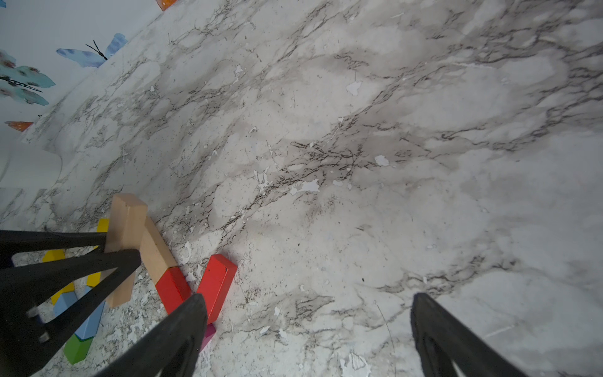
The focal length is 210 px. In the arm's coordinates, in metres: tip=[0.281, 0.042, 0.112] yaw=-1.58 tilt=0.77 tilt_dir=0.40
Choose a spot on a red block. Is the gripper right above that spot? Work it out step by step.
Red block: at (220, 269)
Going straight down, the gripper lands at: (346, 273)
Offset right in the image ≈ -0.131 m
Offset up in the image ≈ -0.001 m
Image right, in the arm's axes = (cos(yaw), sin(yaw)) = (cos(-1.58), sin(-1.58)) = (-0.009, -1.000)
Image up, in the arm's axes = (-sin(yaw), cos(yaw)) = (1.000, -0.009)
Move = offset right × image right + offset up × image up = -0.131 × (-0.009, -1.000) + (-0.001) × (1.000, -0.009) = (0.000, 0.131) m
Goal = tip + move = (0.281, 0.042) + (0.000, 0.131) = (0.281, 0.173) m
Length of the move = √(0.000² + 0.131²) = 0.131 m
Lined up (within 0.02 m)? 0.131 ≥ 0.02, so no
